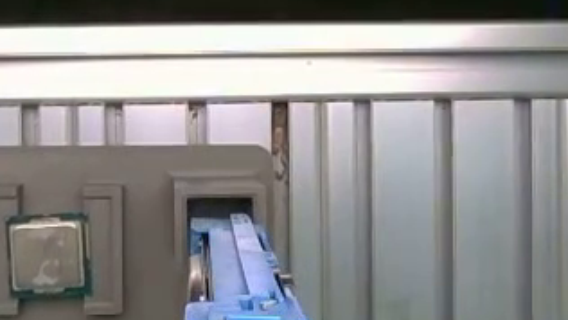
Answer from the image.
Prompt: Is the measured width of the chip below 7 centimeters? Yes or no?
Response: Yes.

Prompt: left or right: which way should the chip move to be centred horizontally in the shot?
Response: right

